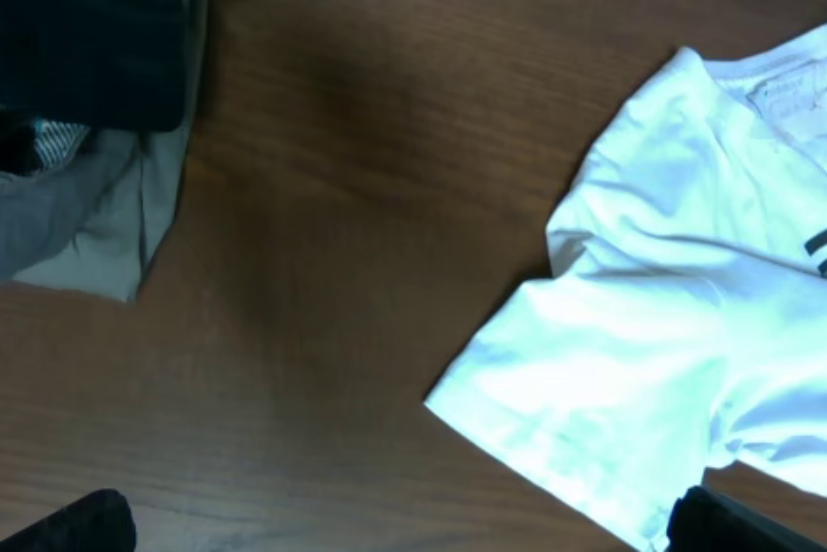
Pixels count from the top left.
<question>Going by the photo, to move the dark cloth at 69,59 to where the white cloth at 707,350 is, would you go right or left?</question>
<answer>right</answer>
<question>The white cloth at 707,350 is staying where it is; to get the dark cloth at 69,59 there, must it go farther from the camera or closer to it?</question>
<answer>farther</answer>
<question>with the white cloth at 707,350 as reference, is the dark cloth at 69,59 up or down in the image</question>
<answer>up</answer>
